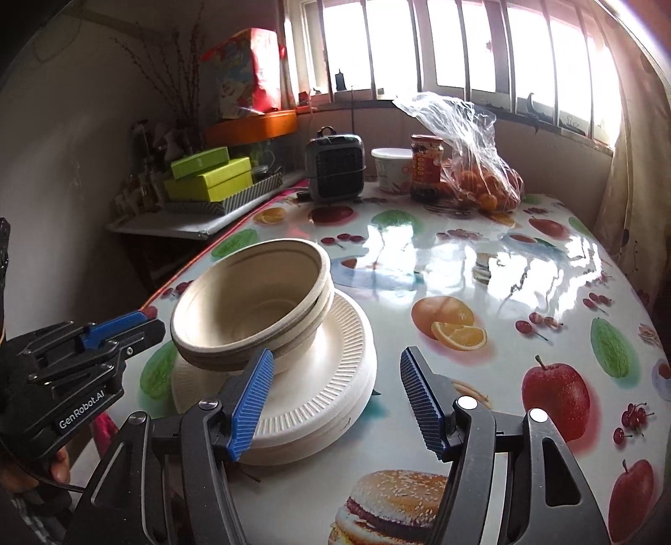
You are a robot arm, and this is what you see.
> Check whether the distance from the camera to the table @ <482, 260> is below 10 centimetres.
No.
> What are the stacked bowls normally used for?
Holding food
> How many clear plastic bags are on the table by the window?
One bag
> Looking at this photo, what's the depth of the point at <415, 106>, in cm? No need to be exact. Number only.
45
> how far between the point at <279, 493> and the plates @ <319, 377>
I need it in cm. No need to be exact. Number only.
9
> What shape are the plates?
The plates are round.
